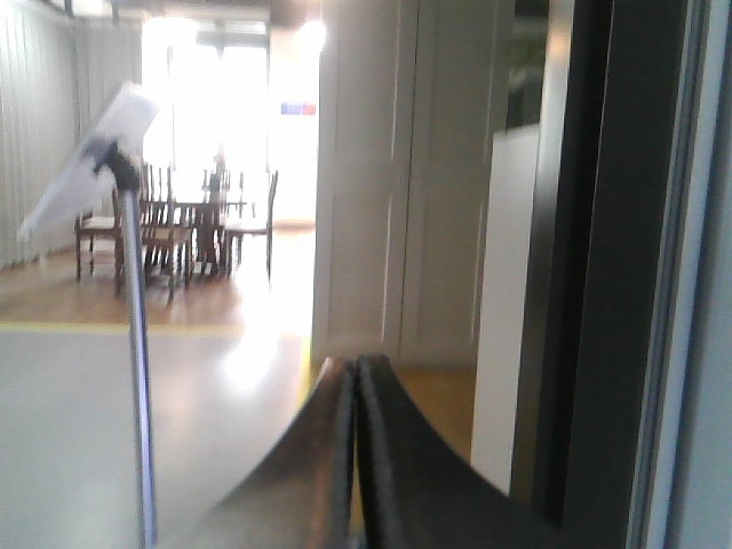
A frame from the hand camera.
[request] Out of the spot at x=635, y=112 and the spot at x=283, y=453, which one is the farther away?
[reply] spot at x=635, y=112
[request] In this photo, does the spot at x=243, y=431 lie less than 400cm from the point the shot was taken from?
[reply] Yes
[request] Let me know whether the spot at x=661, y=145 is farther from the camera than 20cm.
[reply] Yes
